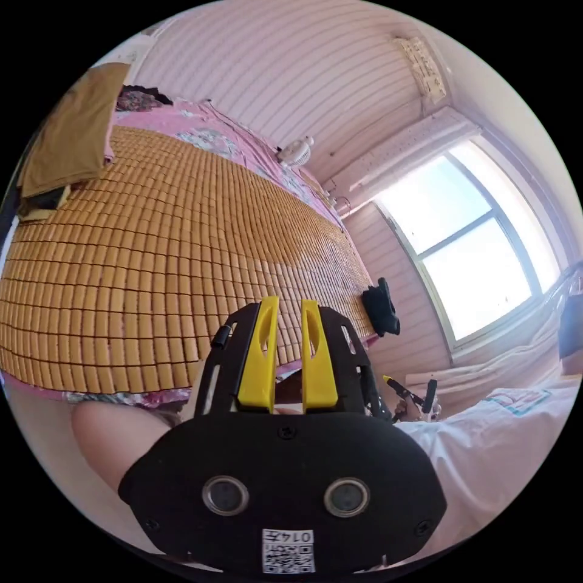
Q: More than 20 cm between the camera and the bamboo mat at [158, 254]? Format: JSON
A: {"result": true}
Q: what is distance of the small fan at [297, 152] to the camera
[cm] A rough figure will do. Format: JSON
A: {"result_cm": 96}
Q: how far apart the small fan at [297, 152] and the bamboo mat at [158, 254]
[cm] A rough figure will do. Format: JSON
A: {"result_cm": 121}
Q: What depth would a depth sensor at the camera report for the point at [288, 392], in cm? A rough figure will do. Format: JSON
A: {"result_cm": 61}
Q: Is the gap between the camera and the pink sheet at [242, 146] smaller than 40 cm? Format: JSON
A: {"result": false}
Q: Distance of the point at [162, 269] from camera < 20 cm? Format: JSON
A: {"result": false}
